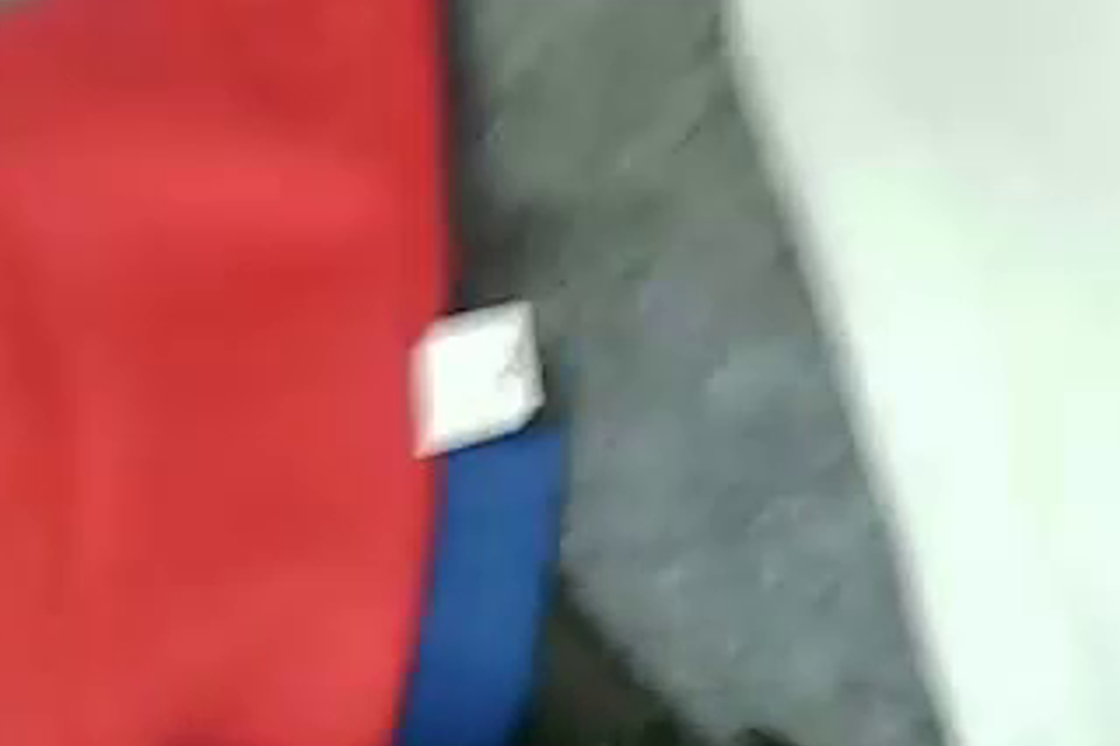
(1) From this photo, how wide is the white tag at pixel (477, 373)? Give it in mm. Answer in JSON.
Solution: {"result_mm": 16}
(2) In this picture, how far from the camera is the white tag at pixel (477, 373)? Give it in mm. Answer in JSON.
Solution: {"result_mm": 212}
